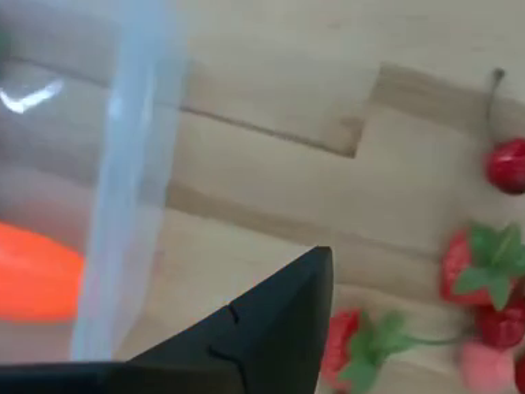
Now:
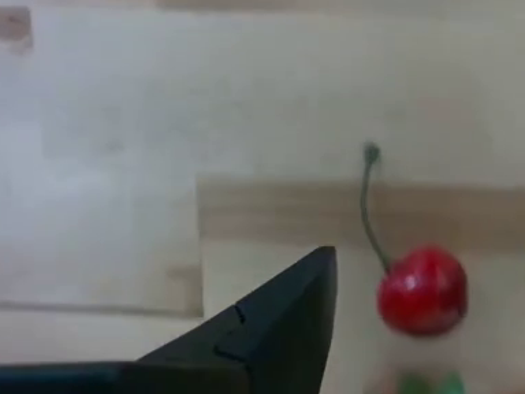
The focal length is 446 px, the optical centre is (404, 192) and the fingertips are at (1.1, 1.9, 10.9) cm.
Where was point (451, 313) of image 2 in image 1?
out of view
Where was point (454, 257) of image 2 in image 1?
out of view
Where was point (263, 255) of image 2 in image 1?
[409, 123]
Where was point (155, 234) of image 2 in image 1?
[340, 92]
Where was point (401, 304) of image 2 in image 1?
[500, 168]
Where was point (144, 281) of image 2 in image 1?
[321, 121]
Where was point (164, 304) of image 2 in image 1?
[329, 142]
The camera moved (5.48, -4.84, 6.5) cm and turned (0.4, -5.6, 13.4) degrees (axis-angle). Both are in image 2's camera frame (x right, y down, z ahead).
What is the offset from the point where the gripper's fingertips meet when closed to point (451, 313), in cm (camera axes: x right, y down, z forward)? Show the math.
Match in image 1: out of view, so can't triangulate
Depth: about 12.1 cm
Right of the camera = (x - centre x) * depth / focal length = (451 - 404) * 12.1 / 446 = 1.3 cm
Down from the camera = (y - centre y) * depth / focal length = (313 - 192) * 12.1 / 446 = 3.3 cm
Offset = (right, down, depth) - fingertips = (1.3, 3.3, 12.1) - (1.1, 1.9, 10.9) = (0.2, 1.4, 1.2) cm
Between the fingers? maybe
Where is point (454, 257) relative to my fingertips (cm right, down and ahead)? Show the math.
Match in image 1: out of view, so can't triangulate
Depth: about 12.4 cm
Right of the camera = (x - centre x) * depth / focal length = (454 - 404) * 12.4 / 446 = 1.4 cm
Down from the camera = (y - centre y) * depth / focal length = (257 - 192) * 12.4 / 446 = 1.8 cm
Offset = (right, down, depth) - fingertips = (1.4, 1.8, 12.4) - (1.1, 1.9, 10.9) = (0.3, -0.1, 1.5) cm
Between the fingers? maybe
